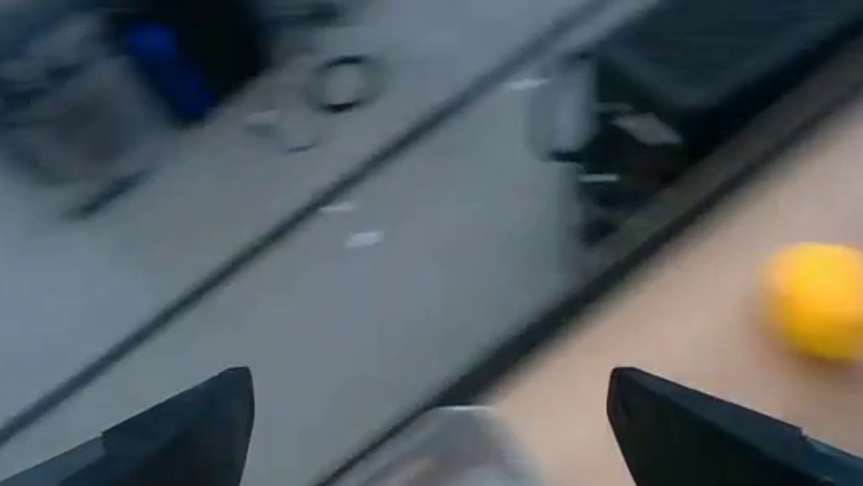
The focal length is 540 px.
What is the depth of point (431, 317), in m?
1.402
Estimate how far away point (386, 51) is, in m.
2.065
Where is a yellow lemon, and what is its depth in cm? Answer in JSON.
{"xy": [831, 285], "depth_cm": 28.0}
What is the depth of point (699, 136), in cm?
78.2
